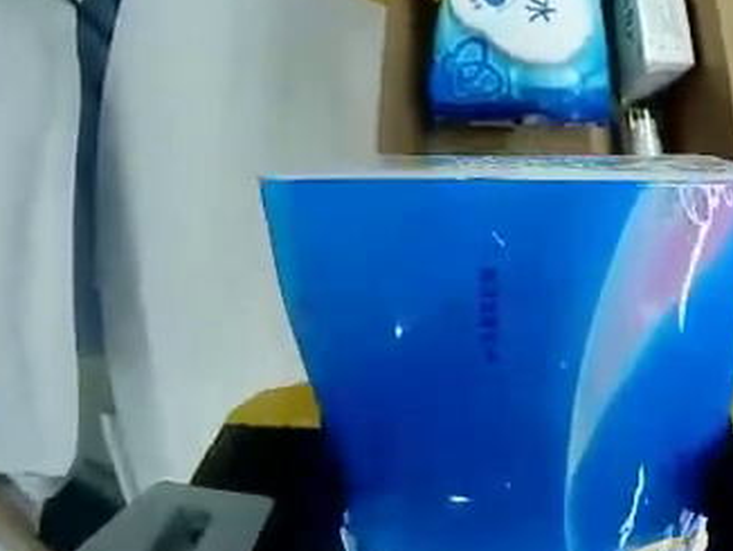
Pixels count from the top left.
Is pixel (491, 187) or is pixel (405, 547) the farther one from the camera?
pixel (405, 547)
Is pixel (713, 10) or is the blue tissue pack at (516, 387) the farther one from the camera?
pixel (713, 10)
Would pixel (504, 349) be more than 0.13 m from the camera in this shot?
no
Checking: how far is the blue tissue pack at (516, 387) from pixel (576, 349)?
around 0.012 m
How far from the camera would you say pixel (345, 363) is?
around 0.086 m
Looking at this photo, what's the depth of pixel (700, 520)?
around 0.072 m
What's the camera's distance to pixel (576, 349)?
around 0.069 m
